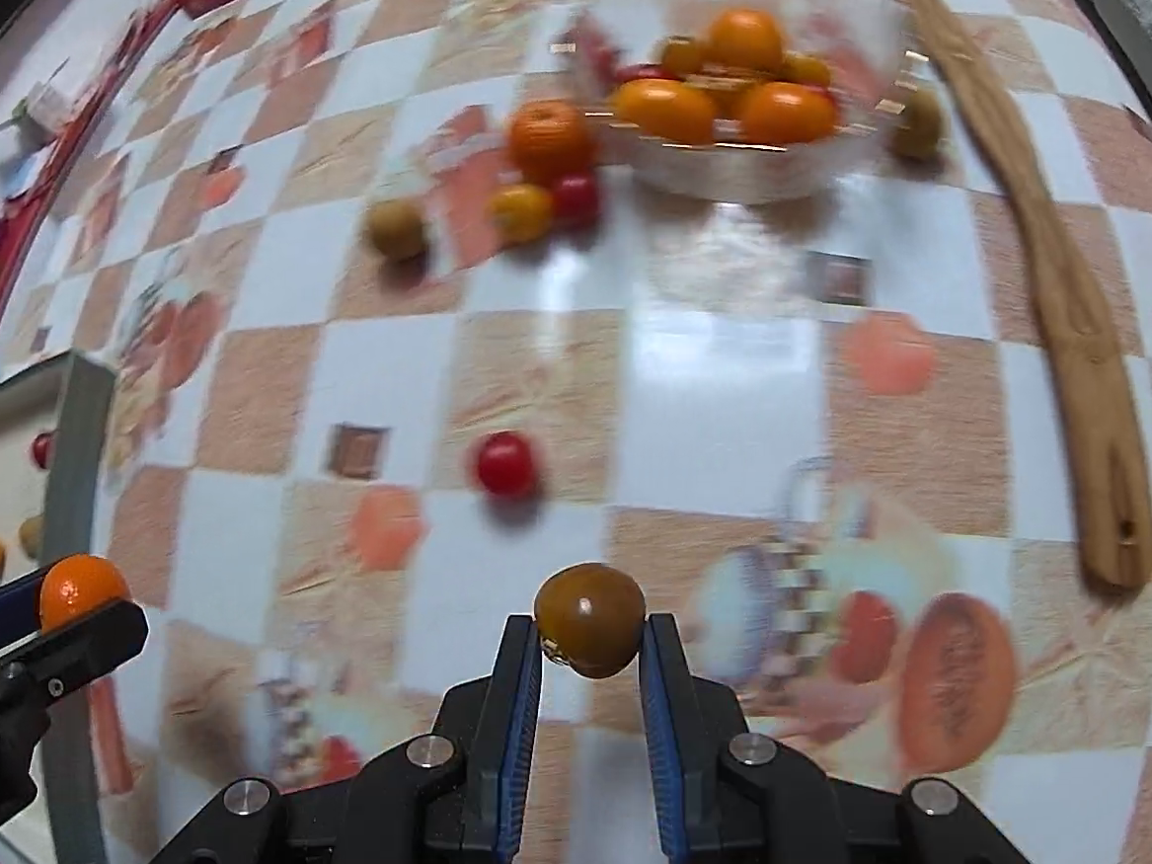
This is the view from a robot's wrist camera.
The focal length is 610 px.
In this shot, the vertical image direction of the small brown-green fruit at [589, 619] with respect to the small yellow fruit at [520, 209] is down.
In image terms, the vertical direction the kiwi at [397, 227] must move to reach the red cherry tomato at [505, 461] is down.
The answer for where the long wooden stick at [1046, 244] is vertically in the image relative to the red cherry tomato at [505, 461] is up.
